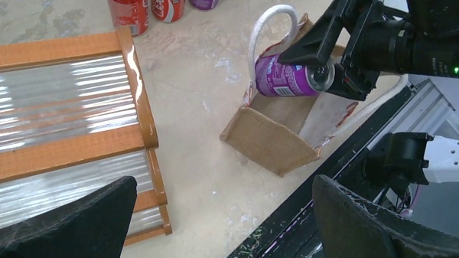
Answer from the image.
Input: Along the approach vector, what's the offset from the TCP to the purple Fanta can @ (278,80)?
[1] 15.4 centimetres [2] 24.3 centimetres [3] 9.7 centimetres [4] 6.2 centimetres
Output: [2]
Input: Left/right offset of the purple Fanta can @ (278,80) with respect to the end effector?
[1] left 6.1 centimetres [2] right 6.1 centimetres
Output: [2]
